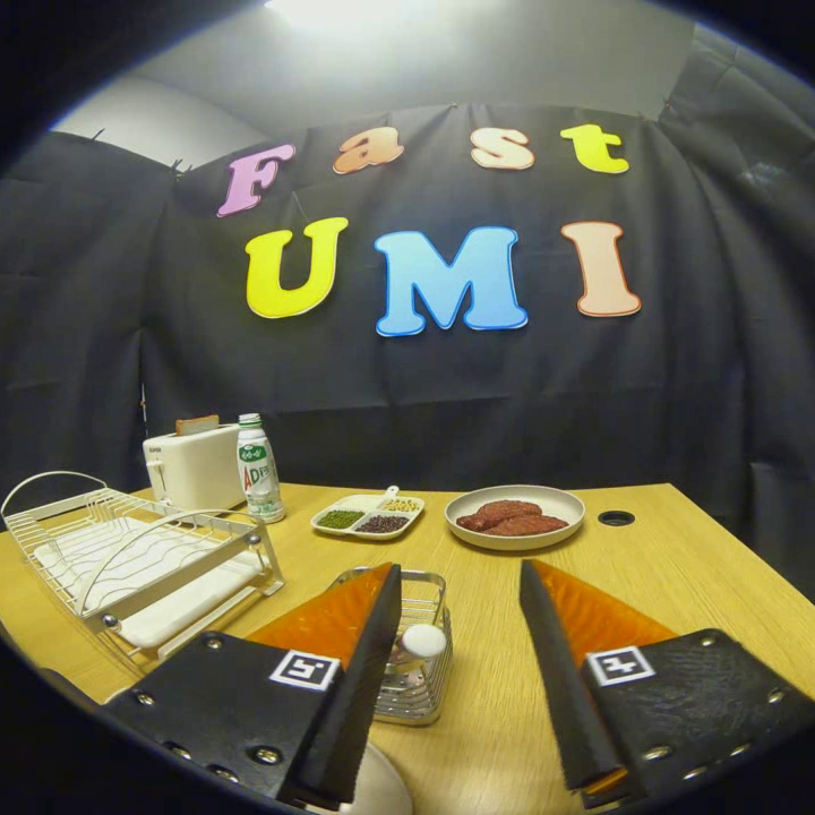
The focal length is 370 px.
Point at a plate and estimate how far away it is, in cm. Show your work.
Location: (557, 502)
Edges: (445, 517), (582, 517)
Size in pixels = 582 - 445 = 137 px
True size ≈ 20.0 cm
Depth = focal length * true size / size in pixels = 370 * 20.0 / 137 = 54.0 cm
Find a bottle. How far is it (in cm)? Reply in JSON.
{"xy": [255, 454], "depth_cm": 50.5}
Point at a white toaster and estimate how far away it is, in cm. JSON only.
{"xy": [189, 460], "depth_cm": 46.5}
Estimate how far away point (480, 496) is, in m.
0.601
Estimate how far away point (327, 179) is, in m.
0.761
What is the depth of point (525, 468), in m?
0.836
